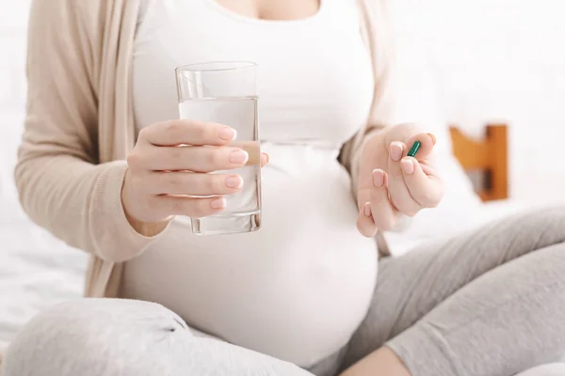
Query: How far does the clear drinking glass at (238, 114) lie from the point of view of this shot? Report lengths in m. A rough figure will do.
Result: Somewhere near 0.90 m.
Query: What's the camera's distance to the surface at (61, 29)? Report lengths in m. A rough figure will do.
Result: It's about 1.11 m away.
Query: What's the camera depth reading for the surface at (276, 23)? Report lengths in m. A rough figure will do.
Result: It's about 1.14 m away.
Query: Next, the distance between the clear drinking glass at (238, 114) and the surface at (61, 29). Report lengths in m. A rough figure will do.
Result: roughly 0.30 m
